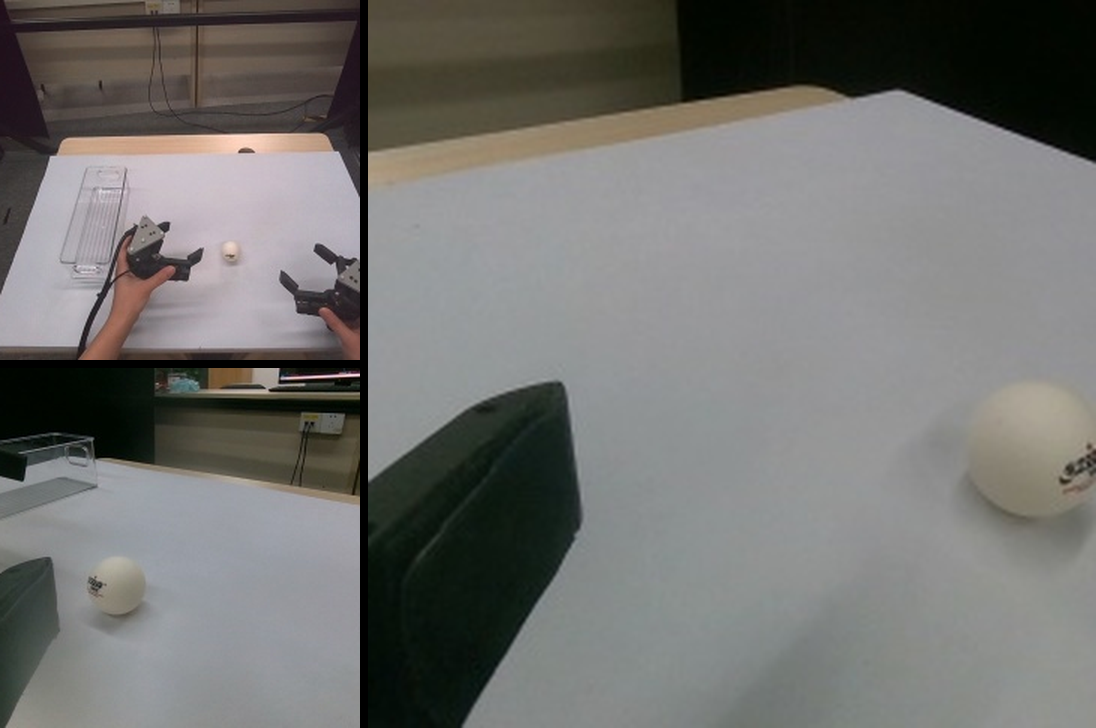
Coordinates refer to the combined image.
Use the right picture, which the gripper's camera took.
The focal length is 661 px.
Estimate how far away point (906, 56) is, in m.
1.09
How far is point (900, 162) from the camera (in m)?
0.42
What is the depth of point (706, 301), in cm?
27.4
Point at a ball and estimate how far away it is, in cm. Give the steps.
Position in the image: (1036, 450)
Edges: (1036, 380), (1036, 516)
Size in the image = 516 - 380 = 136 px
Physical size ≈ 3.8 cm
Distance = focal length · physical size / size in the image = 661 · 3.8 / 136 = 18.5 cm
